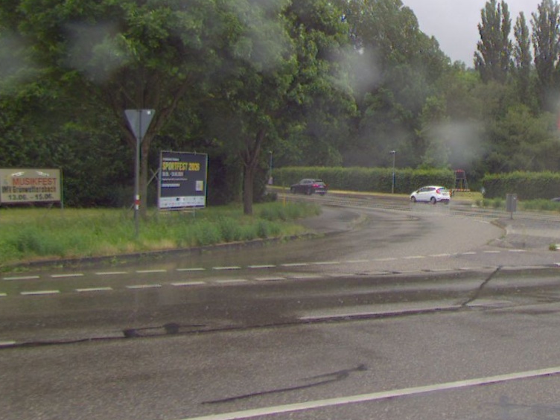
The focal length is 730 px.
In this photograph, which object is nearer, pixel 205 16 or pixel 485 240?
pixel 485 240

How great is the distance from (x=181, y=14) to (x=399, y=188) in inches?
2298

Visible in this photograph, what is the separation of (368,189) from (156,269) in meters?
62.3

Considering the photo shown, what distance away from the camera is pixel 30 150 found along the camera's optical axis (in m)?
43.6

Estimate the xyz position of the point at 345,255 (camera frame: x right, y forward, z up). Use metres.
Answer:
(1.43, 15.71, -0.92)

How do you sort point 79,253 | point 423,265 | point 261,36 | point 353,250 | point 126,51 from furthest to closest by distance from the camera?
point 261,36 → point 126,51 → point 353,250 → point 79,253 → point 423,265

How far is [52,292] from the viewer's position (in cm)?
1472

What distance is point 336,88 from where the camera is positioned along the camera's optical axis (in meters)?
31.8

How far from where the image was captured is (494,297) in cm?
966

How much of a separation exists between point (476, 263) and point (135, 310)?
298 inches

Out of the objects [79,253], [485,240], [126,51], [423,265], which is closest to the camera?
[423,265]

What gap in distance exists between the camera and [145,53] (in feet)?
73.4

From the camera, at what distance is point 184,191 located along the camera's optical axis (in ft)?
99.2

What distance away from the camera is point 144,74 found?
2588 cm

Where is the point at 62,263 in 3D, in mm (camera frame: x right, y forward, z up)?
(-4036, 14616, -962)

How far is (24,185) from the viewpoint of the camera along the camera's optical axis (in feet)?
78.4

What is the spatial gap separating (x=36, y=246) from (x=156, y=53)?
8545mm

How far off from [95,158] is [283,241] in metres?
25.9

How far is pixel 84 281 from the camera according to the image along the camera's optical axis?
15.5 meters

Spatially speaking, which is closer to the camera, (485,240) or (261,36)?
(485,240)

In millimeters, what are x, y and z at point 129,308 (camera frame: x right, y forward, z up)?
(-3235, 16813, -2081)

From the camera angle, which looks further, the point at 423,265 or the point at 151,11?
the point at 151,11

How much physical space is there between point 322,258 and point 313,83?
56.2ft
